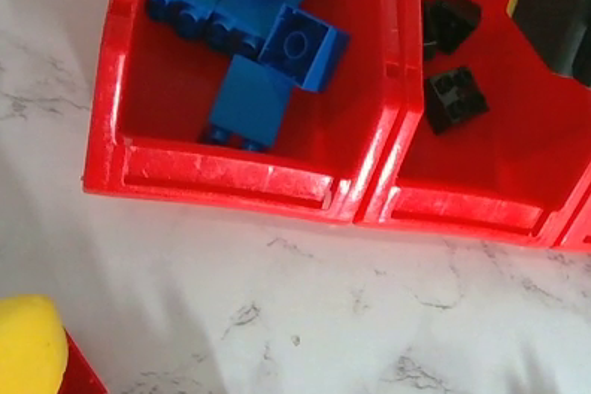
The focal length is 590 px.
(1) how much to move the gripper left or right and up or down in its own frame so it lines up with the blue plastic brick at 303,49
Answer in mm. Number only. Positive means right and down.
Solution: [-26, 22]
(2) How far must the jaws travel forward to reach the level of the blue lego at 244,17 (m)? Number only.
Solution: 0.208
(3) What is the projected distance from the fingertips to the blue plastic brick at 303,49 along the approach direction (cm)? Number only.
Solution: 19.1
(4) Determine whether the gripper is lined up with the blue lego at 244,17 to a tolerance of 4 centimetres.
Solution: no
